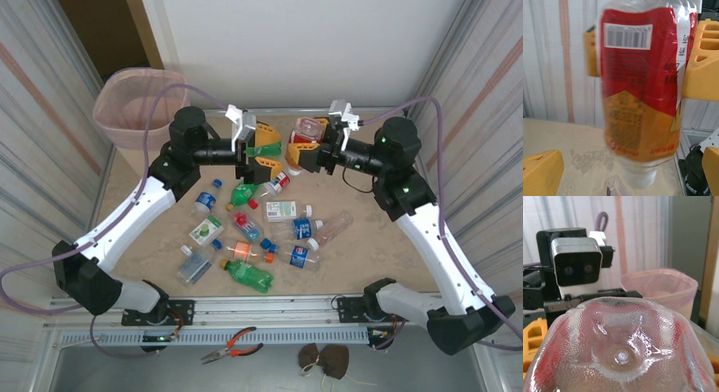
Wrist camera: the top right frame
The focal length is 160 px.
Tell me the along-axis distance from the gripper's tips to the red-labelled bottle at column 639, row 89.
0.005 meters
